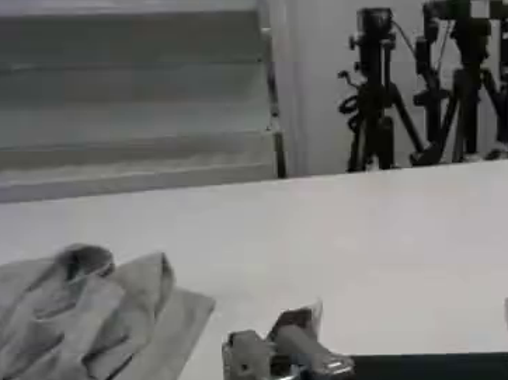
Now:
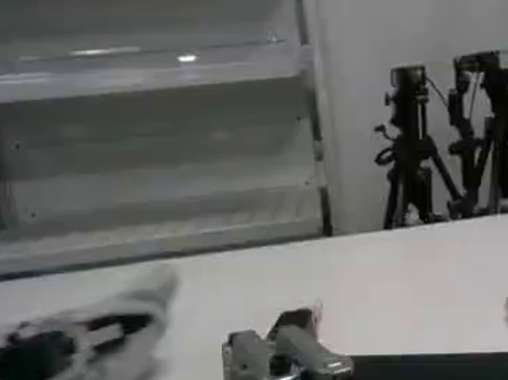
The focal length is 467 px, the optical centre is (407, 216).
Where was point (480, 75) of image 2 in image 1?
[450, 23]
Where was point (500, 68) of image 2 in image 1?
[471, 17]
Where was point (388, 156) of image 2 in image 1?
[352, 104]
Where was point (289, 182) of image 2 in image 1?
[249, 128]
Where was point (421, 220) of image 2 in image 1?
[384, 170]
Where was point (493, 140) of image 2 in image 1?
[460, 94]
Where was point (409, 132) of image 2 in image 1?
[372, 79]
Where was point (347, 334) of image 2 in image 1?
[275, 272]
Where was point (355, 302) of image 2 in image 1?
[291, 241]
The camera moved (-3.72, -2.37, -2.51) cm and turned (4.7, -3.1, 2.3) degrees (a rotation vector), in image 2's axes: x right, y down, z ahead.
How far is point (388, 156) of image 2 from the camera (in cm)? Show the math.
In image 1: (352, 104)
Lens distortion: small
Without the rotation = (352, 104) rotated by (-4.7, 3.1, -2.3) degrees = (375, 146)
Disparity in x = 375 - 388 = -13 px
Pixels from centre = 375 - 407 = -32 px
Depth = (focal length · move right - pixels from centre · move ahead) / disparity = (467 · (-3.72) - (-32) · (-2.51)) / (-13) = (-1737.24 - 80.32) / (-13) = -1817.56 / (-13) = 139.8 cm
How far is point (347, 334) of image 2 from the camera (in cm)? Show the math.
In image 1: (275, 272)
Lens distortion: small
Without the rotation = (275, 272) rotated by (-4.7, 3.1, -2.3) degrees = (303, 315)
Disparity in x = 303 - 347 = -44 px
Pixels from centre = 303 - 407 = -104 px
Depth = (focal length · move right - pixels from centre · move ahead) / disparity = (467 · (-3.72) - (-104) · (-2.51)) / (-44) = (-1737.24 - 261.04) / (-44) = -1998.28 / (-44) = 45.4 cm
